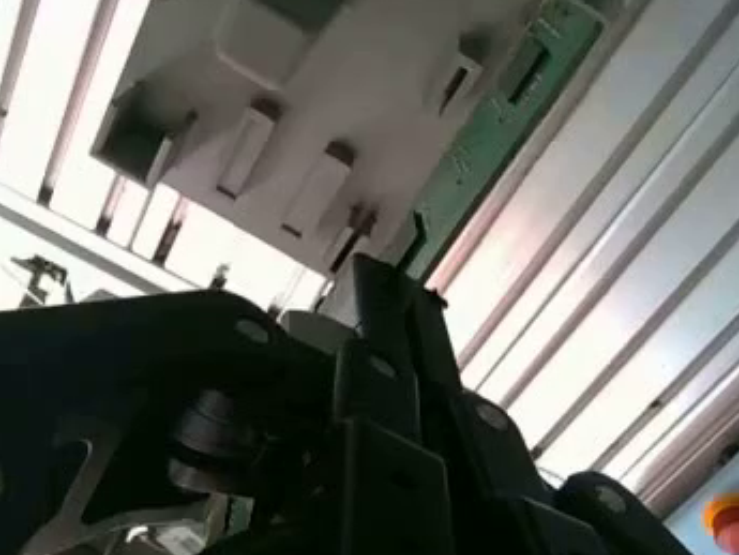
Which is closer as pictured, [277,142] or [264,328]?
[264,328]

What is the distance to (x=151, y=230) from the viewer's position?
52.5 cm

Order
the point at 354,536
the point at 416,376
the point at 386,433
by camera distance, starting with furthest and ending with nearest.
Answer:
the point at 416,376 → the point at 386,433 → the point at 354,536

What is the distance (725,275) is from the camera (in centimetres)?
49.0

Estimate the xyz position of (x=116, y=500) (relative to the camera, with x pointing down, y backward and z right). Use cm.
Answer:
(2.8, -10.2, -3.1)

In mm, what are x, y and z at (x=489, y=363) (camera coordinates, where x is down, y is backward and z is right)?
(55, -540, 76)

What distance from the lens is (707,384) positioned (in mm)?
525

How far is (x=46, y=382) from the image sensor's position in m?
0.089

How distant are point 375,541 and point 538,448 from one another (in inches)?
19.92

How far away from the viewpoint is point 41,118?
0.499 metres

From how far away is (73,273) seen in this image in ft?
1.800

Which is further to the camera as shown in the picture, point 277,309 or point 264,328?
point 277,309

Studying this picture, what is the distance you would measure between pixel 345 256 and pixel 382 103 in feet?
0.281

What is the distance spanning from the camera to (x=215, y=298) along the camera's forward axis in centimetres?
11.9

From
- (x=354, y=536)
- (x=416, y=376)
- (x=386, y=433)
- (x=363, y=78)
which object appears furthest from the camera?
(x=363, y=78)

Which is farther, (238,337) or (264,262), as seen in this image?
(264,262)

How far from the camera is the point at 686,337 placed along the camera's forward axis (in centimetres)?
51.1

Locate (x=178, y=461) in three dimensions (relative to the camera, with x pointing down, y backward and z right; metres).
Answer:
(0.024, -0.109, -0.025)

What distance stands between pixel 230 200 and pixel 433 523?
1.354ft

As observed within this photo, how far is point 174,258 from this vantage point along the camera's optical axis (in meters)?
0.533

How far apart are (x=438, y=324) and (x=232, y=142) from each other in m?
0.340
